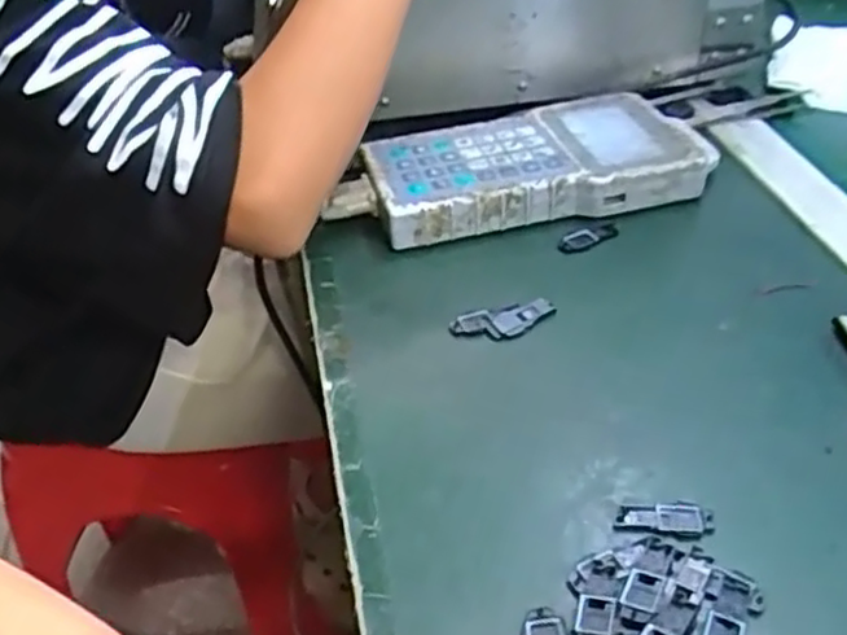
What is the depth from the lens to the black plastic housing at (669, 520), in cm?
36.5
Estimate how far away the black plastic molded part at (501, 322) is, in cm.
47.1
